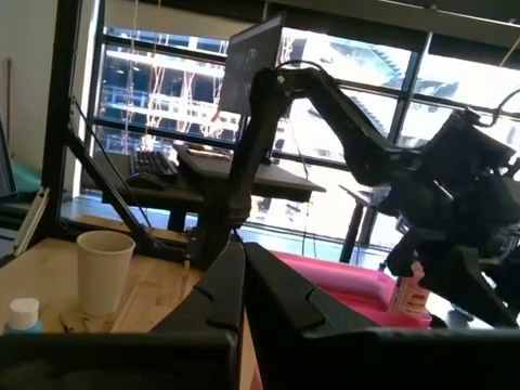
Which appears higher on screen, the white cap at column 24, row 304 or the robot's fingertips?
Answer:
the robot's fingertips
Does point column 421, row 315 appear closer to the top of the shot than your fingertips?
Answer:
no
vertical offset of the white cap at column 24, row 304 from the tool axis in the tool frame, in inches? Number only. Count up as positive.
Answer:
-6.6
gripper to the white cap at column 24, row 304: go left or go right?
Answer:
left
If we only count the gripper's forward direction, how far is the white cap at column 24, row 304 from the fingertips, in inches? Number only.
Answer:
7.5
